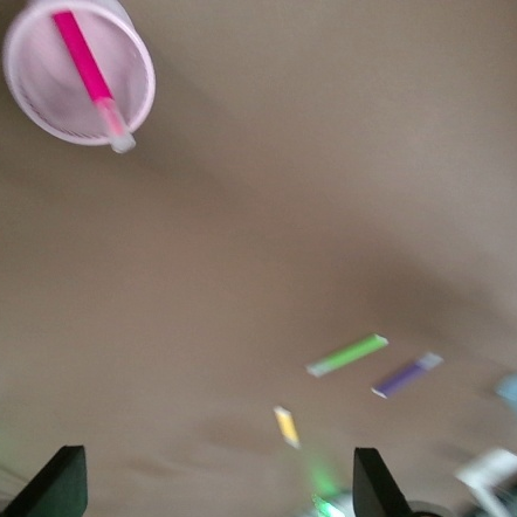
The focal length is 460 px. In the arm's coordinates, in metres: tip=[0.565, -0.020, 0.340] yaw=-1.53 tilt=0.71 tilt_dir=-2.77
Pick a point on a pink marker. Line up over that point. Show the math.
Pink marker: pixel (121, 137)
Spot straight below the gripper: (134, 108)
Gap right in the image ≈ -0.016 m
Gap up in the image ≈ 0.018 m (measured parallel to the ground, though from here the point appears below the landing spot)
Image right, in the arm's axes = (cos(yaw), sin(yaw)) = (cos(-1.53), sin(-1.53)) = (0.041, -0.999)
Image up, in the arm's axes = (-sin(yaw), cos(yaw)) = (0.999, 0.041)
Move = gap right × image right + gap up × image up = -0.016 × (0.041, -0.999) + 0.018 × (0.999, 0.041) = (0.017, 0.017) m
New position = tip + move = (0.565, -0.020) + (0.017, 0.017) = (0.582, -0.003) m
Distance to move = √(0.017² + 0.017²) = 0.024 m
Lined up before moving (within 0.02 m)? 0.024 ≥ 0.02, so no
